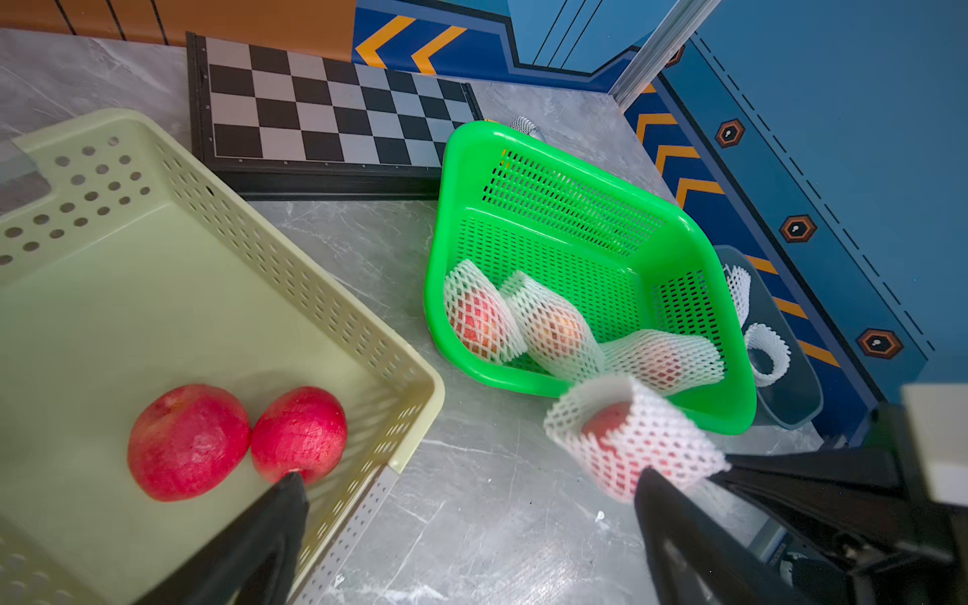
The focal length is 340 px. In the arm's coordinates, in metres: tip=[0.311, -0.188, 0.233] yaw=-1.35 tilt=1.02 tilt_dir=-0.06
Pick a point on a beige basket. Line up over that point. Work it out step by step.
Beige basket: pixel (324, 303)
Where the gripper would land: (384, 489)
Offset right in the picture ≈ -0.055 m
Offset up in the picture ≈ 0.121 m
Picture right, in the arm's axes = (cos(yaw), sin(yaw)) = (cos(-1.35), sin(-1.35)) = (0.219, -0.976)
Picture up, in the arm's axes = (-sin(yaw), cos(yaw)) = (0.976, 0.219)
Move = offset right × picture right + offset up × picture up = -0.055 × (0.219, -0.976) + 0.121 × (0.976, 0.219) = (0.106, 0.080) m
Goal = tip + move = (0.311, -0.188) + (0.106, 0.080) = (0.417, -0.108) m
Length of the move = √(0.106² + 0.080²) = 0.133 m
Lined up before moving (within 0.02 m)? 0.133 ≥ 0.02, so no
